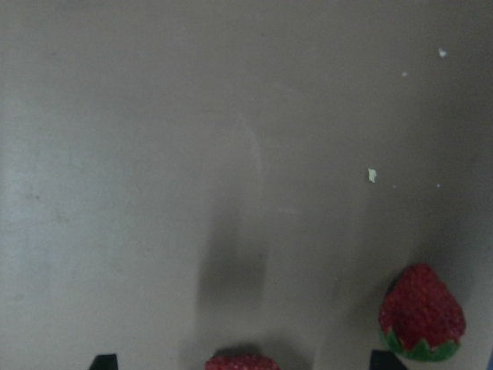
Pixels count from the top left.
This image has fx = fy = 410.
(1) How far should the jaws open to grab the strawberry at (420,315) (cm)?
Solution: 3.3
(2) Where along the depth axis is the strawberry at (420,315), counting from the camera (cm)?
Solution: 15.9
